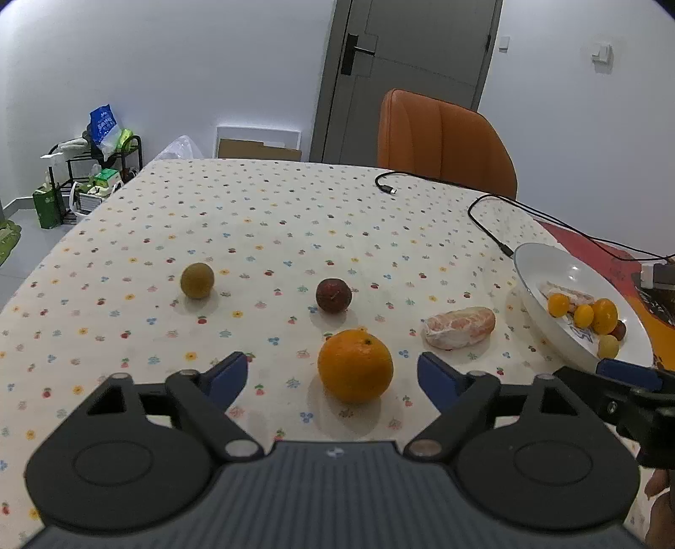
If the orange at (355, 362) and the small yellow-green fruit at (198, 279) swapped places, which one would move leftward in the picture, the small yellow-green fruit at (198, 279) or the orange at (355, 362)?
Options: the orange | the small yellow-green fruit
the orange
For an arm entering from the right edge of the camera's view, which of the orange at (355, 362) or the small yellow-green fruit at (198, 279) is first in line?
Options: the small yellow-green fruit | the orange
the orange
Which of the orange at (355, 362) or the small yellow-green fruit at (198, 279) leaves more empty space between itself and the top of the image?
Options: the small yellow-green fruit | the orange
the orange
